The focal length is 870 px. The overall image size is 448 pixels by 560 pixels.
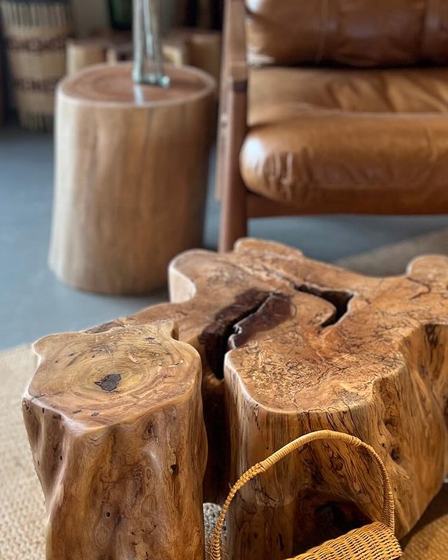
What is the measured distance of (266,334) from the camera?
1412 millimetres

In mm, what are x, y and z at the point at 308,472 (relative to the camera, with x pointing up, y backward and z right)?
(-290, -1293, 128)

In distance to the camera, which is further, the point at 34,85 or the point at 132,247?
the point at 34,85

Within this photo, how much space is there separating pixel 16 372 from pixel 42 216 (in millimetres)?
958

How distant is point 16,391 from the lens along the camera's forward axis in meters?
1.98

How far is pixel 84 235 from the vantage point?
92.8 inches

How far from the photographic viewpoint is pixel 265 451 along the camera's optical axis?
1.24 meters

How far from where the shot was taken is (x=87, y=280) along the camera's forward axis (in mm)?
2400

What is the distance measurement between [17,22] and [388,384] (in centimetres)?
267

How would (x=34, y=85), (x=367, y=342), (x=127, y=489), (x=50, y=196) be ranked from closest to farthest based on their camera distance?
1. (x=127, y=489)
2. (x=367, y=342)
3. (x=50, y=196)
4. (x=34, y=85)

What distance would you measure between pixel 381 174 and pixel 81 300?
0.88m

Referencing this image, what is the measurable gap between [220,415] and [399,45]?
1548 millimetres

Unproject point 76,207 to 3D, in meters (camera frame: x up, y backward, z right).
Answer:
(0.19, -2.34, -0.39)

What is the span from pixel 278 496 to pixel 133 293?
47.2 inches

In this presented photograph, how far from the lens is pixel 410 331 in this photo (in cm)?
143

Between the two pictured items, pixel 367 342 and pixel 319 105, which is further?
pixel 319 105

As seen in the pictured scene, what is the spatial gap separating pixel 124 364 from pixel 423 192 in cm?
110

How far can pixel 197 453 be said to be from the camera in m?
1.20

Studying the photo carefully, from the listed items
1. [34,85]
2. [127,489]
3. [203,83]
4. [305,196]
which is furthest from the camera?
[34,85]

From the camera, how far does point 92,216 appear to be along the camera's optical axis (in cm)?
233

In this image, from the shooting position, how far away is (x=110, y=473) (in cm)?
108

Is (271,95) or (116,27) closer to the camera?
(271,95)

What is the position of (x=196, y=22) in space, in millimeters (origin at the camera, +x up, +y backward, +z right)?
(1030, -3534, -107)
